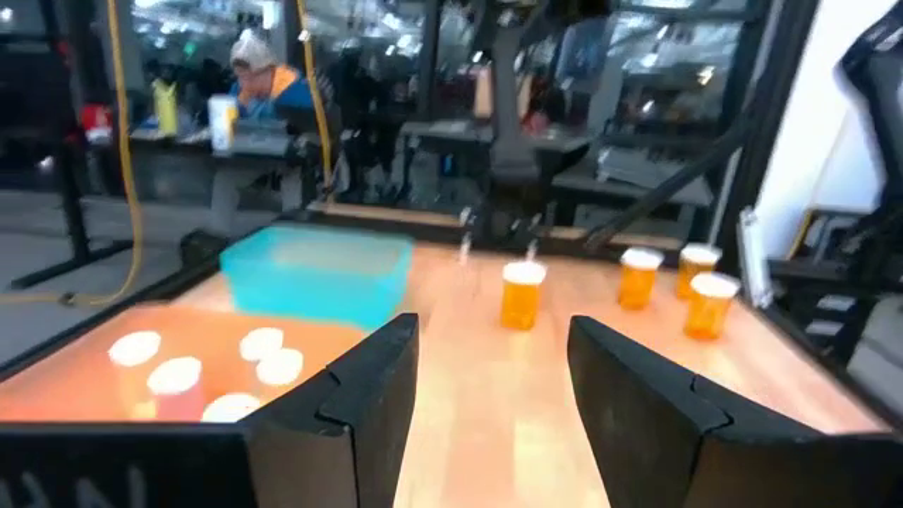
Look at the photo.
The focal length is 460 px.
to point at the white cap at x=136, y=347 how must the gripper move in left right and up down
Give it in mm. Digits only. Count left and up as positive.
(232, -109)
Forward gap along the gripper's pointing direction between gripper tips and the white cap at x=136, y=347? Give it in mm. Digits only.
176
